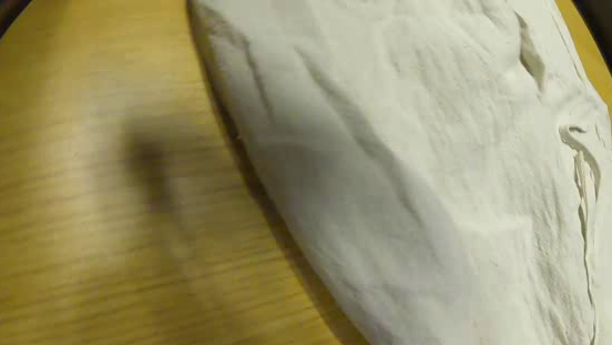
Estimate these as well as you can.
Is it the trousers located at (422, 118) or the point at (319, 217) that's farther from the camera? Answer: trousers located at (422, 118)
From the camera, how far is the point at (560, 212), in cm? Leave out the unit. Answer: 14.2
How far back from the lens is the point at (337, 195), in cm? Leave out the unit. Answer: 10.1
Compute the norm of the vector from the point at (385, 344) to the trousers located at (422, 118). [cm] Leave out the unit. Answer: 9.8
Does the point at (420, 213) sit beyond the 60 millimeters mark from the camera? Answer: yep
